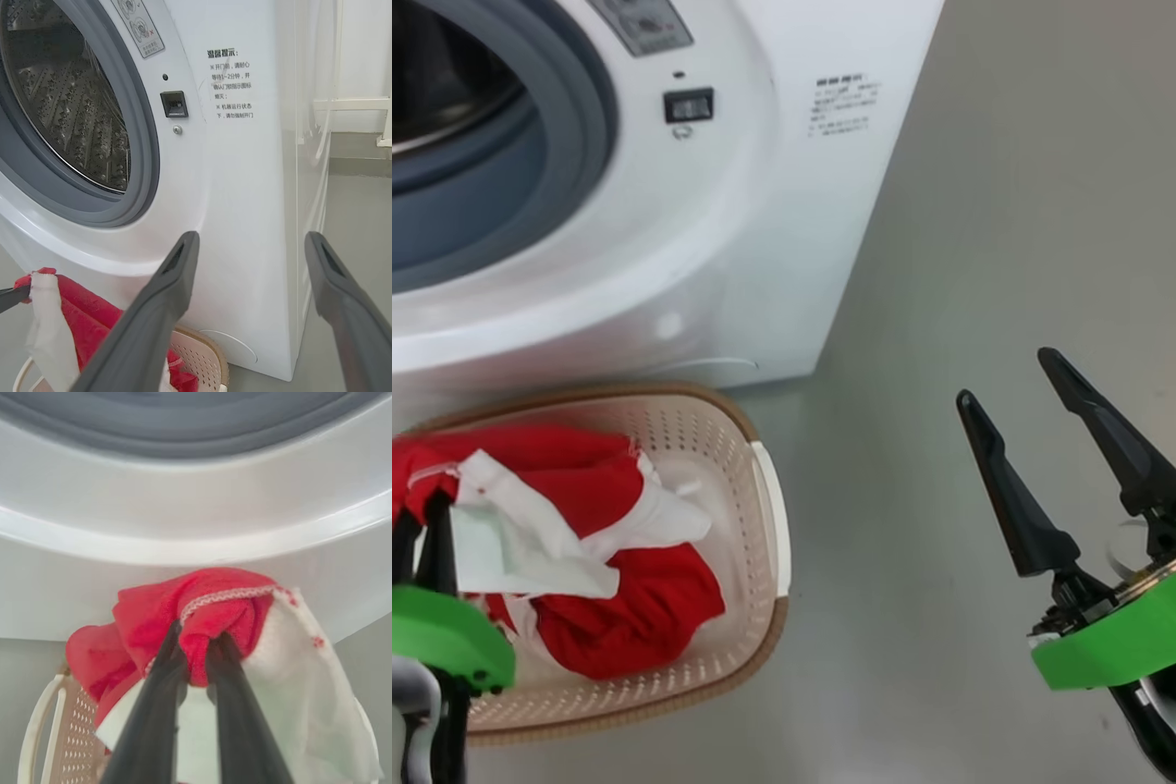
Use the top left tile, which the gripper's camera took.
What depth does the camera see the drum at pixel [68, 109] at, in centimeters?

Around 58.6 cm.

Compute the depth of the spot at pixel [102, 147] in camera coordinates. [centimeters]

About 64.8 cm.

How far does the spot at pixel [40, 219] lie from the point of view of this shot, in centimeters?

Depth: 48.3 cm.

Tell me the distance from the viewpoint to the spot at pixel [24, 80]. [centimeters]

About 48.4 cm.

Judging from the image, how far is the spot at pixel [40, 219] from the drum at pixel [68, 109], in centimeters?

Straight line: 24.0 cm.

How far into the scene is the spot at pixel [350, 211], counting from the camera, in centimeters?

It's about 71.0 cm away.

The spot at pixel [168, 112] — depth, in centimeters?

Roughly 23.8 cm.

